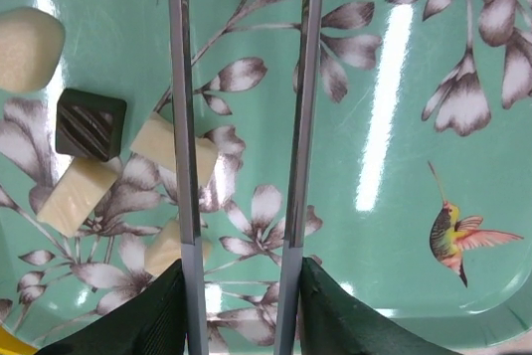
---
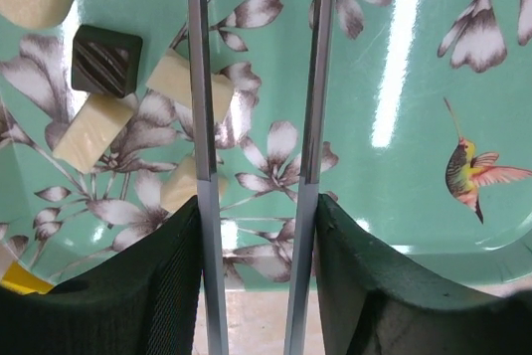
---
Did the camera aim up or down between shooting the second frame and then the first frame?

Up.

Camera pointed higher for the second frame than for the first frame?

No.

